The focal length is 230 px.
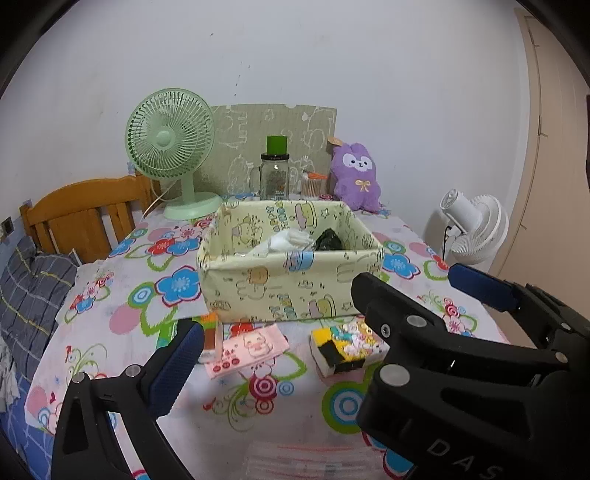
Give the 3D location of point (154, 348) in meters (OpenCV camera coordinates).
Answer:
(-0.170, 0.108, 0.217)

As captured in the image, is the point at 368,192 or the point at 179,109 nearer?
the point at 179,109

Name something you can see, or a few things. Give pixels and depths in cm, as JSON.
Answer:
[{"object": "fabric box", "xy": [288, 284], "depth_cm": 23.4}, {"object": "counter", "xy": [258, 406], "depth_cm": 17.9}]

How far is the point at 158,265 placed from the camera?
0.352 metres

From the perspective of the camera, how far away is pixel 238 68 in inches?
18.50

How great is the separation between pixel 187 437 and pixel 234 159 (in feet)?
2.235

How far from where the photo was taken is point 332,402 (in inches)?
7.30

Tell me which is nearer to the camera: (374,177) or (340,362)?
(340,362)

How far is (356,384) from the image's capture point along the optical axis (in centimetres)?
20.2

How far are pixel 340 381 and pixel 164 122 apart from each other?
0.531 metres

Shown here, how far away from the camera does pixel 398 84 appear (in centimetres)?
52.8

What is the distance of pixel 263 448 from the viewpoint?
0.143 m

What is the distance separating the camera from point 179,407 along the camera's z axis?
0.539ft

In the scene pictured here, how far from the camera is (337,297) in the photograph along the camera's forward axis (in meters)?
0.254

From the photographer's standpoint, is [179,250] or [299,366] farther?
[179,250]

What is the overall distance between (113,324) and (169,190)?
546 millimetres

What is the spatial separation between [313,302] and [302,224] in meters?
0.147

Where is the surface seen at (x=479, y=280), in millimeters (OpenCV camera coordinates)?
(122, 15, 115)
